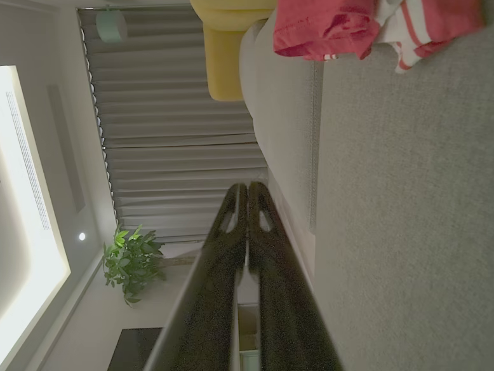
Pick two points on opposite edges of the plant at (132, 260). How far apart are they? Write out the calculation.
Actual size: about 70.6 cm
Edge pixels: (130, 235), (137, 302)
Size in the image = sqrt((137 - 130)^2 + (302 - 235)^2) = 67 px
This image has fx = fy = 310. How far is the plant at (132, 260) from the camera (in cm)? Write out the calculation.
Distance from the camera = focal length * actual size / size in the image = 310 * 70.6 / 67 = 326.7 cm
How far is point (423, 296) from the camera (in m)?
0.18
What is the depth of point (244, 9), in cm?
141.8
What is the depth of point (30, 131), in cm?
283.4
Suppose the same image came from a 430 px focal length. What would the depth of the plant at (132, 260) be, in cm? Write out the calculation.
Distance from the camera = focal length * actual size / size in the image = 430 * 70.6 / 67 = 453.1 cm
